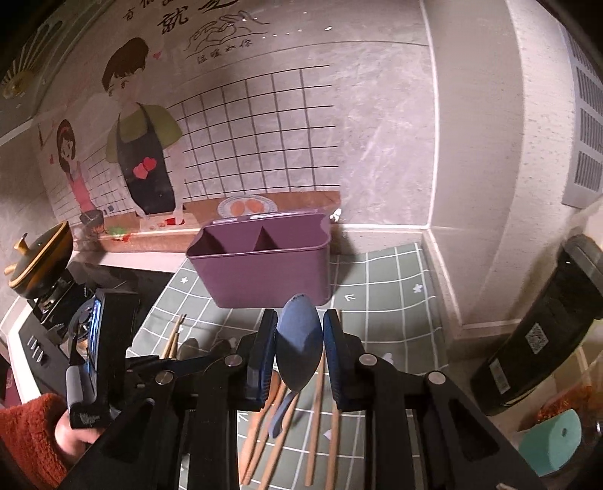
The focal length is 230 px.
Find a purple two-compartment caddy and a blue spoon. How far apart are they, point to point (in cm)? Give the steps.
Purple two-compartment caddy: at (260, 271), depth: about 28.5 cm
Blue spoon: at (298, 332), depth: about 9.8 cm
Difference in the image plane: about 5.1 cm
Depth difference = 28.5 - 9.8 = 18.7 cm
Total distance = sqrt(difference in the image plane^2 + depth difference^2) = sqrt(5.1^2 + 18.7^2) = 19.4 cm
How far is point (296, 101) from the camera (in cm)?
27.0
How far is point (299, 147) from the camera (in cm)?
31.3
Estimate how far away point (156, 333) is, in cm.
30.6
